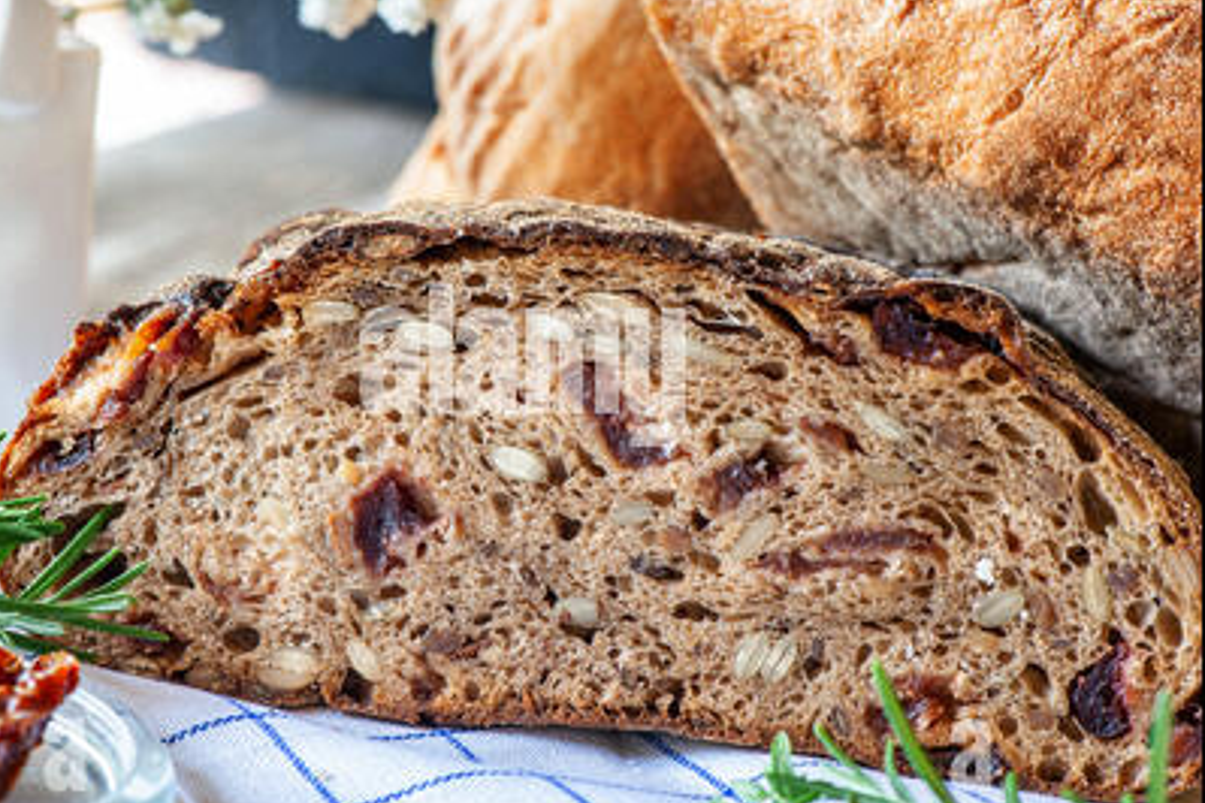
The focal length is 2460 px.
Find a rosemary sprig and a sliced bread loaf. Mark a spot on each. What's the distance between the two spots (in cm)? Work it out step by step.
Rosemary sprig: pixel (898, 795), depth: about 31.9 cm
Sliced bread loaf: pixel (632, 493), depth: about 36.9 cm
Difference in the image plane: about 5.0 cm
Depth difference = 36.9 - 31.9 = 5.0 cm
Total distance = sqrt(difference in the image plane^2 + depth difference^2) = sqrt(5.0^2 + 5.0^2) = 7.1 cm
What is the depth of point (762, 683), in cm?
37.4
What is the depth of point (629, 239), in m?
0.357
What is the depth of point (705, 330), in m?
0.366
